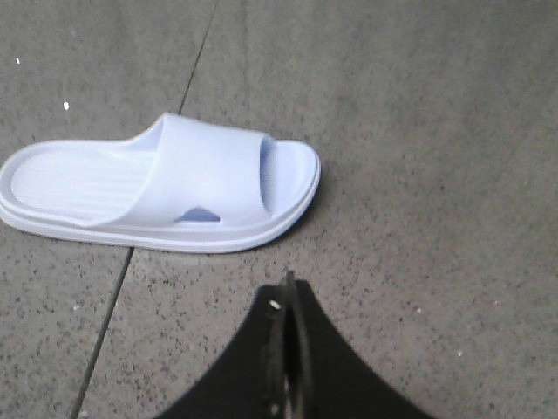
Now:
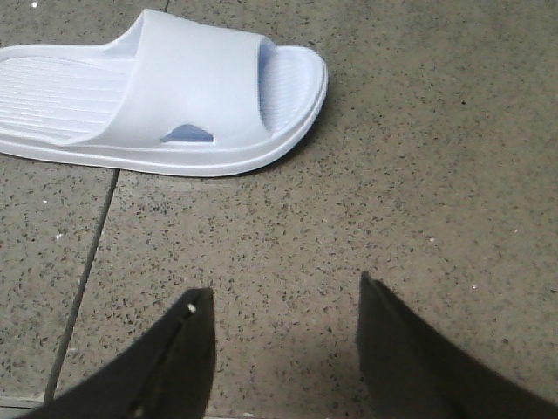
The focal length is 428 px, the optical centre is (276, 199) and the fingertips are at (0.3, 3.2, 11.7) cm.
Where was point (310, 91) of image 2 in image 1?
[305, 179]
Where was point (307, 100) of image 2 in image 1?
[302, 186]
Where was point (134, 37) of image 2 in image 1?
[155, 136]
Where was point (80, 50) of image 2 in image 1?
[106, 145]
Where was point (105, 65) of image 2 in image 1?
[128, 158]
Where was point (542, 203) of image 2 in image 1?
[518, 277]
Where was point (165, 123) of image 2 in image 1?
[179, 206]
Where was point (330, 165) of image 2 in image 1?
[324, 242]
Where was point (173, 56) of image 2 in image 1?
[187, 152]
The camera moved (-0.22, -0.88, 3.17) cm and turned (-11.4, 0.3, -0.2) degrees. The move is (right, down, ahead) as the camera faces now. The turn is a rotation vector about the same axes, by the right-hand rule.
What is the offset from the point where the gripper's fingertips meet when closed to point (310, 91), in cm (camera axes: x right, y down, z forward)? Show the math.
Match in image 1: (305, 179)
Lens distortion: small
Without the rotation = (305, 179) rotated by (11.4, -0.3, 0.2) degrees = (304, 92)
Disparity in x = 304 - 310 = -6 px, too small to triangulate
Depth ≈ 27.9 cm
Right of the camera = (x - centre x) * depth / focal length = (310 - 276) * 27.9 / 428 = 2.2 cm
Down from the camera = (y - centre y) * depth / focal length = (91 - 199) * 27.9 / 428 = -7.0 cm
From the fingertips = (right, down, depth) - fingertips = (2.2, -7.0, 27.9) - (0.3, 3.2, 11.7) = (1.9, -10.2, 16.2) cm
If I closed now, would that point be between the fingertips? no
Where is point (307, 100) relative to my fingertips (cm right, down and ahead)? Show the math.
Match in image 1: (302, 186)
Lens distortion: small
Without the rotation = (302, 186) rotated by (11.4, -0.3, 0.2) degrees = (301, 99)
Disparity in x = 301 - 307 = -6 px, too small to triangulate
Depth ≈ 27.6 cm
Right of the camera = (x - centre x) * depth / focal length = (307 - 276) * 27.6 / 428 = 2.0 cm
Down from the camera = (y - centre y) * depth / focal length = (100 - 199) * 27.6 / 428 = -6.4 cm
From the fingertips = (right, down, depth) - fingertips = (2.0, -6.4, 27.6) - (0.3, 3.2, 11.7) = (1.7, -9.6, 15.9) cm
If I closed now, would that point be between the fingertips? no
